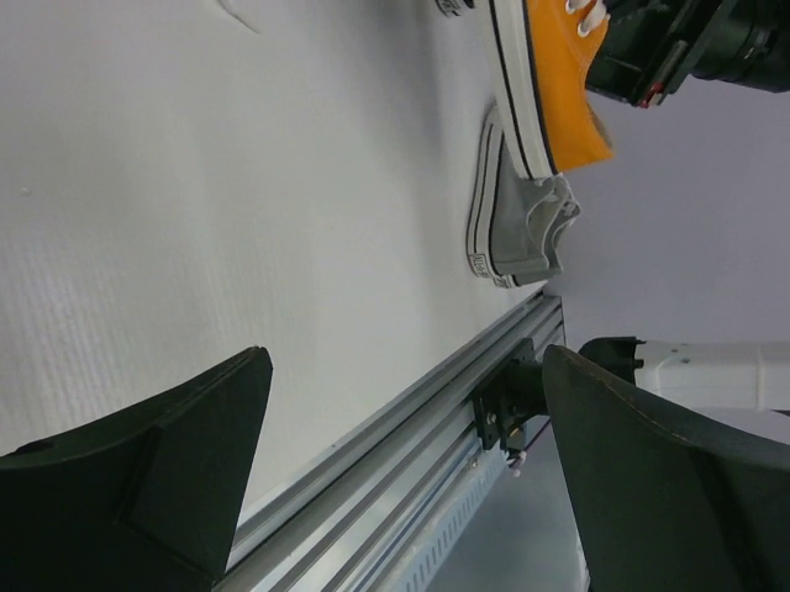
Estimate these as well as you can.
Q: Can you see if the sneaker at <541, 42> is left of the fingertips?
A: no
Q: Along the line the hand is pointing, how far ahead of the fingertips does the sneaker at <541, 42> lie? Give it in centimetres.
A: Still 22.7cm.
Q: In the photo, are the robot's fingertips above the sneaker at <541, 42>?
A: No.
